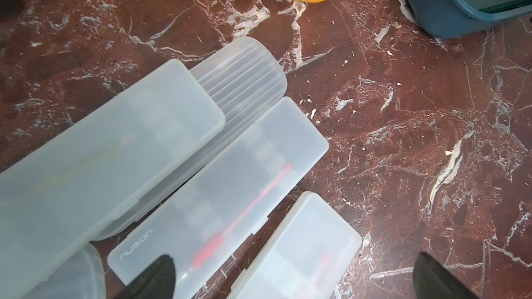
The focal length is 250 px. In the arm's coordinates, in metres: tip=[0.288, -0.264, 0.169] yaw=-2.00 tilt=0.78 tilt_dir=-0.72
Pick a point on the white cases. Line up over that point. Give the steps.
White cases: at (231, 194)
Spot straight below the gripper: (252, 225)
Error right in the picture ≈ -0.021 m
Error up in the picture ≈ 0.026 m
Picture right, in the arm's axes = (cos(yaw), sin(yaw)) = (cos(-2.00), sin(-2.00)) = (-0.416, -0.909)
Picture up, in the arm's axes = (-sin(yaw), cos(yaw)) = (0.909, -0.416)
Move = error right × picture right + error up × picture up = -0.021 × (-0.416, -0.909) + 0.026 × (0.909, -0.416) = (0.032, 0.008) m
Target = tip + move = (0.288, -0.264) + (0.032, 0.008) = (0.320, -0.256) m
Distance to move = √(0.032² + 0.008²) = 0.033 m
Lined up to begin with (within 0.02 m)? 0.033 ≥ 0.02, so no
